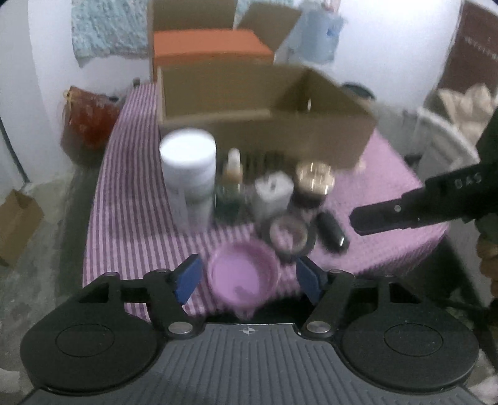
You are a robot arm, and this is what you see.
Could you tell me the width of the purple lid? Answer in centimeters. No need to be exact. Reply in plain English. Looks like 8 cm.
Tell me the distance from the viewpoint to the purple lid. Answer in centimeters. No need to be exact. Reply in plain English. That's 23 cm.
